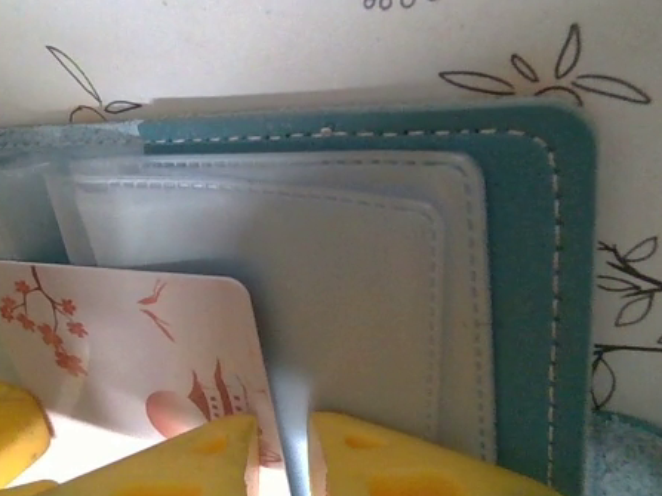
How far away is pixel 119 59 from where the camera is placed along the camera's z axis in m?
0.079

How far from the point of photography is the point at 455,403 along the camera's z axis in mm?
78

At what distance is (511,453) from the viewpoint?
7.8cm

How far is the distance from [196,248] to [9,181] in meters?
0.035

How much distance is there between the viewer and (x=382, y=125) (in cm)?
6.7

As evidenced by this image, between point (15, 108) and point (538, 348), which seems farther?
point (15, 108)

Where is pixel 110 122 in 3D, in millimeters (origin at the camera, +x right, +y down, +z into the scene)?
(-33, -19, 84)

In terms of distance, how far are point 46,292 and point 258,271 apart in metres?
0.040

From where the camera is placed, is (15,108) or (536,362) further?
(15,108)

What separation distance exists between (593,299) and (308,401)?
0.142 feet

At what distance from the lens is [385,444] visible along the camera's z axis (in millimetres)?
80

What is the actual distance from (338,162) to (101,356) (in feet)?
0.184

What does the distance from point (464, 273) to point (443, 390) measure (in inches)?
0.70

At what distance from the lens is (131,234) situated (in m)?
0.086

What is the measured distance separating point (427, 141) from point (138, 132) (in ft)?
0.137

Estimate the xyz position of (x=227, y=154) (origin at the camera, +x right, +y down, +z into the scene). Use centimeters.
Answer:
(-1.4, -1.2, 7.6)

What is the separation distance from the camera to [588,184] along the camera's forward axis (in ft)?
0.201

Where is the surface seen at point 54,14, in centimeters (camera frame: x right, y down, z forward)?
(-4.1, -3.4, 8.0)

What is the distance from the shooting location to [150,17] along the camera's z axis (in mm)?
74

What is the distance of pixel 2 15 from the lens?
8.4 cm
